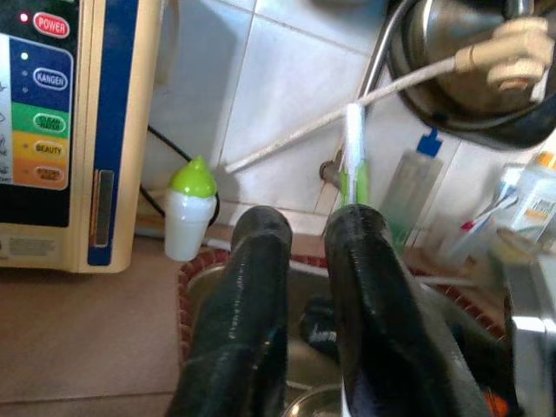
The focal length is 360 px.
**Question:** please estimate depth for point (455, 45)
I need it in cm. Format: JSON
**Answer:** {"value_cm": 42.1}

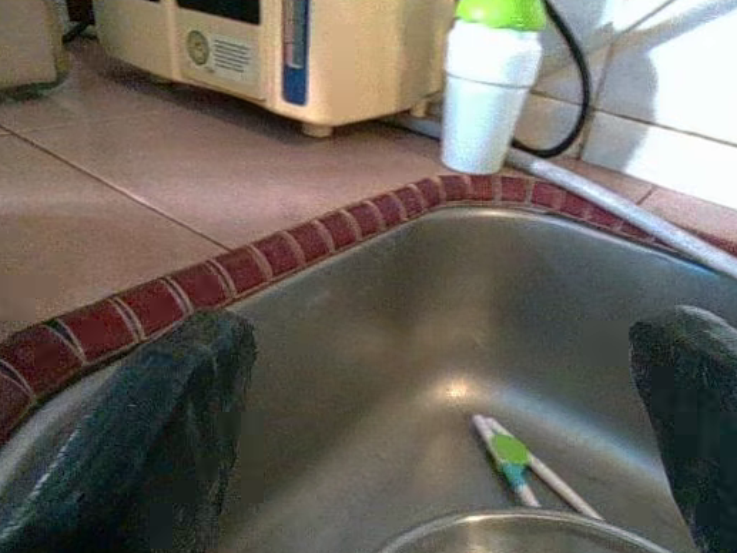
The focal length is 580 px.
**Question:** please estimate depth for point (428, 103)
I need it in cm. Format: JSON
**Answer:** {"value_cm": 40.8}

